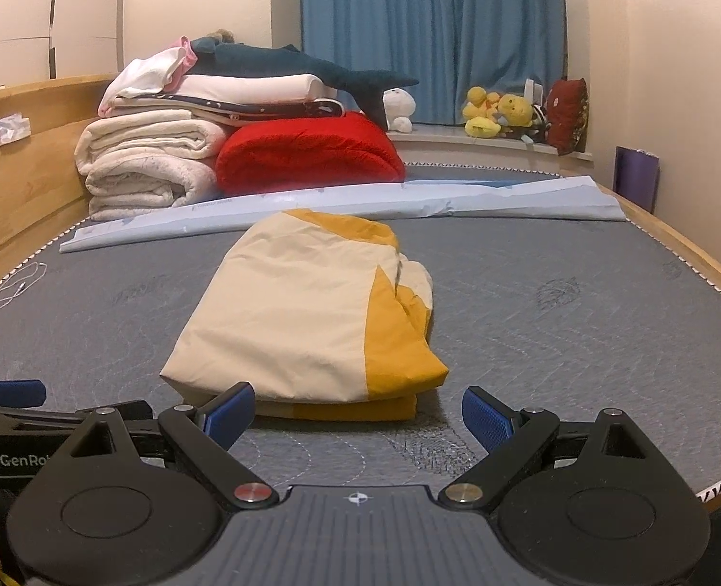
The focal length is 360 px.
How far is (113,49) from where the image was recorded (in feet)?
3.814

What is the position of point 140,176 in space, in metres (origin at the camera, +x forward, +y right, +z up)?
(1.007, -0.751, 0.404)

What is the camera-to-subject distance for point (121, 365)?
44.4cm

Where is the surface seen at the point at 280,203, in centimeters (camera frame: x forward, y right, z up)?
(96.7, -22.6, 25.1)

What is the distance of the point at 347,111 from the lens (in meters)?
1.130

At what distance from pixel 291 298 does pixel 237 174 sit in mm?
743

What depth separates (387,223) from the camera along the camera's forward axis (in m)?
0.911

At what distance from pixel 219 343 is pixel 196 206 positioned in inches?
29.81

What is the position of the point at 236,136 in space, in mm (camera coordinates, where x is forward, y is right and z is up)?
(1013, -393, 499)

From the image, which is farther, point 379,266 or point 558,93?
point 558,93

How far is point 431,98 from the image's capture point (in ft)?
6.443

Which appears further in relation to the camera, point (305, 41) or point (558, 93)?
point (305, 41)

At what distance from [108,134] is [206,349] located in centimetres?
117.1

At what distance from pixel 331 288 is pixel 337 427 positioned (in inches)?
7.42

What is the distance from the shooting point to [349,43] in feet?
5.982

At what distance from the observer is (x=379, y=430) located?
0.361 m

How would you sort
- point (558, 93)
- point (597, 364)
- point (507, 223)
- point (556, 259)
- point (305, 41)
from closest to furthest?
point (597, 364) < point (556, 259) < point (507, 223) < point (558, 93) < point (305, 41)

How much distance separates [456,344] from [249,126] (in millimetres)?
962

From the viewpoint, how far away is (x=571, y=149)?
1401 mm

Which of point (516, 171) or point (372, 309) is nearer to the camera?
point (372, 309)

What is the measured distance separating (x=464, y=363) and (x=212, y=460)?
1.374ft

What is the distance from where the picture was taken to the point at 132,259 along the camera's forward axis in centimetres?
78.5

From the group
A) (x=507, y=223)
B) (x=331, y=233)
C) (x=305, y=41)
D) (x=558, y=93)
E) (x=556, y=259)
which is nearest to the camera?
(x=331, y=233)
